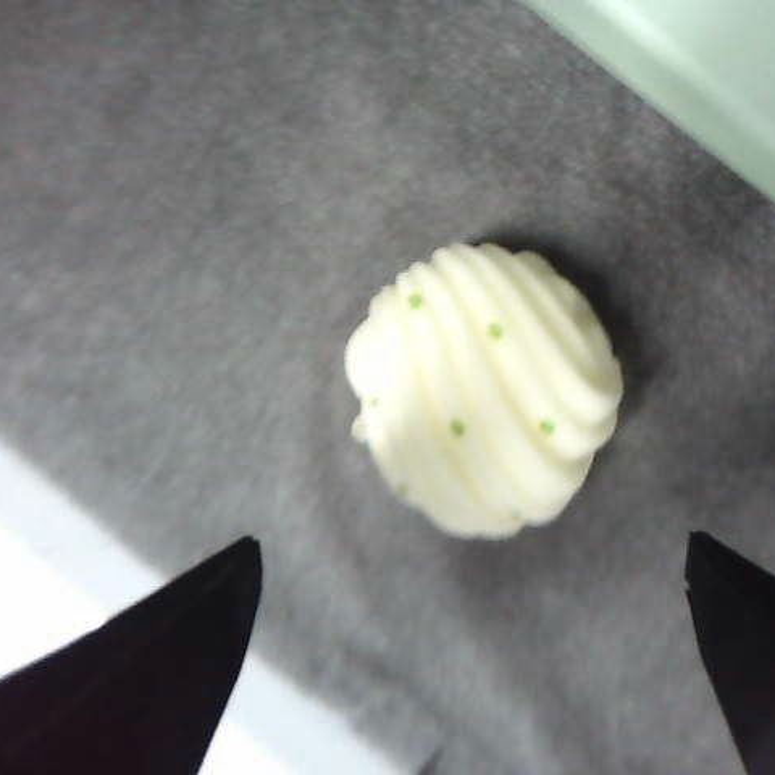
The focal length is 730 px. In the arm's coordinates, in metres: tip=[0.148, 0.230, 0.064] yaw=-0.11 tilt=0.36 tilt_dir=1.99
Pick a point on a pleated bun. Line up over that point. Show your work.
Pleated bun: pixel (485, 389)
Spot straight below the gripper: (493, 534)
Offset right in the picture ≈ -0.001 m
Offset up in the picture ≈ 0.028 m
Picture right, in the arm's axes = (cos(yaw), sin(yaw)) = (cos(-0.11), sin(-0.11)) = (0.994, -0.110)
Picture up, in the arm's axes = (-sin(yaw), cos(yaw)) = (0.110, 0.994)
Move = offset right × picture right + offset up × picture up = -0.001 × (0.994, -0.110) + 0.028 × (0.110, 0.994) = (0.002, 0.028) m
New position = tip + move = (0.148, 0.230) + (0.002, 0.028) = (0.150, 0.258) m
Distance to move = √(0.002² + 0.028²) = 0.028 m
Already lined up (within 0.02 m)? 0.028 ≥ 0.02, so no
